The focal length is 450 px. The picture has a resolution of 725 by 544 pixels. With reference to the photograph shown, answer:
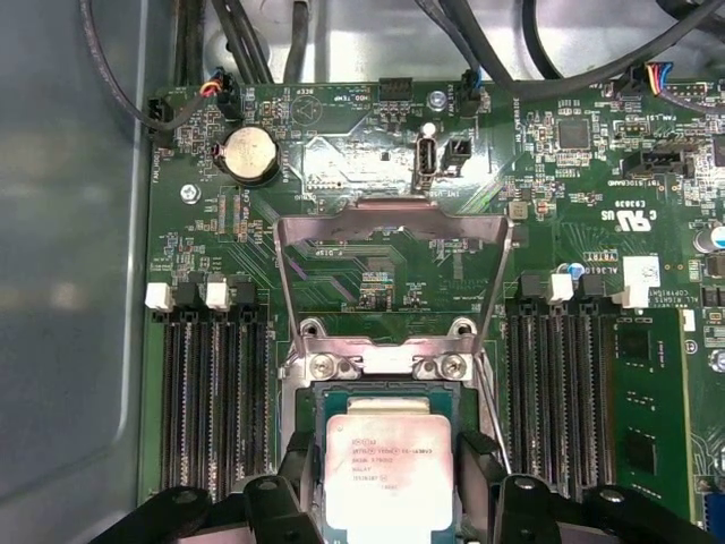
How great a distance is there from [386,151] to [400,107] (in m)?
0.019

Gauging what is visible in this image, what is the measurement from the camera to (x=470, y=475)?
0.446 feet

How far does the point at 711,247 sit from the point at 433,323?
0.106 m

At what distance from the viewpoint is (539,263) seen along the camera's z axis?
0.166 meters

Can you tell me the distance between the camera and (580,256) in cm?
16.6

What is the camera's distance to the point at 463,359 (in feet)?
0.518

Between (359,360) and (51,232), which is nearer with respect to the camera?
(51,232)

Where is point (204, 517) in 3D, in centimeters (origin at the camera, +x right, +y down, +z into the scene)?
(-3.5, 5.4, 10.1)

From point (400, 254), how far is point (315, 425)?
68mm

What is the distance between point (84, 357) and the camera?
0.137 metres

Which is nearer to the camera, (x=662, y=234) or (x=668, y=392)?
(x=668, y=392)

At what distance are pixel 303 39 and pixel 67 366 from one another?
15.5cm

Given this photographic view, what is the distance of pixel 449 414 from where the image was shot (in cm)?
15.5

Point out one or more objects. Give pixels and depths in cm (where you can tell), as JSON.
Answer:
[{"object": "small flat square cpu chip", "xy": [389, 467], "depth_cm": 15.2}, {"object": "wide flat circuit board", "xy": [375, 255], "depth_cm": 16.8}, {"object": "thin square metal cpu cover", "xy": [391, 223]}]

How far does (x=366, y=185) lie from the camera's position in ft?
0.559

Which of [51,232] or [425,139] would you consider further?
[425,139]

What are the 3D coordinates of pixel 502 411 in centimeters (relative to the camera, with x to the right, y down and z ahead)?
(5.1, 4.8, 16.0)

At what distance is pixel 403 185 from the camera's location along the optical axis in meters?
0.170
